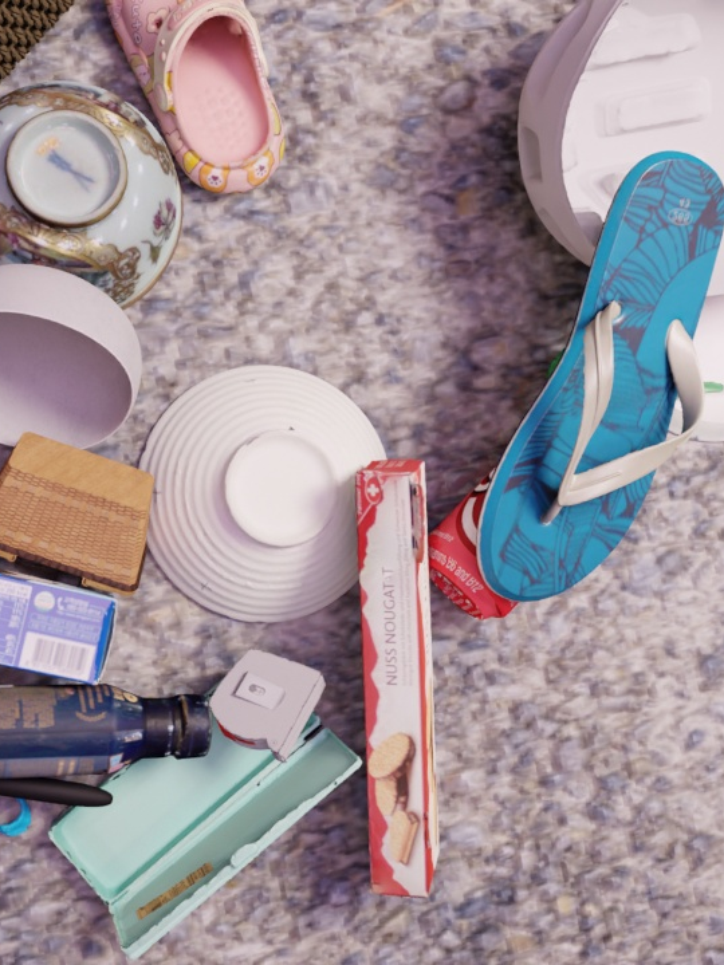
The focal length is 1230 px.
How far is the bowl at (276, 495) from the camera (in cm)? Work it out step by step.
Edge pixels: (262, 365), (262, 623)
Real size ≈ 17.0 cm
Size in the image = 623 - 365 = 258 px
Depth = focal length × real size / size in the image = 1230 × 17.0 / 258 = 81.0 cm
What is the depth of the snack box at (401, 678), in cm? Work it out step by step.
Edge pixels: (390, 460), (407, 894)
Real size ≈ 28.0 cm
Size in the image = √((407 - 390)² + (894 - 460)²) = 434 px
Depth = focal length × real size / size in the image = 1230 × 28.0 / 434 = 79.4 cm
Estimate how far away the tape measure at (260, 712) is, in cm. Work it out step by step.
Edge pixels: (218, 683), (307, 723)
Real size ≈ 6.3 cm
Size in the image = √((307 - 218)² + (723 - 683)²) = 98 px
Depth = focal length × real size / size in the image = 1230 × 6.3 / 98 = 79.1 cm
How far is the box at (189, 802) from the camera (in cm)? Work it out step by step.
Edge pixels: (90, 884), (323, 678)
Real size ≈ 20.0 cm
Size in the image = √((323 - 90)² + (884 - 678)²) = 311 px
Depth = focal length × real size / size in the image = 1230 × 20.0 / 311 = 79.1 cm
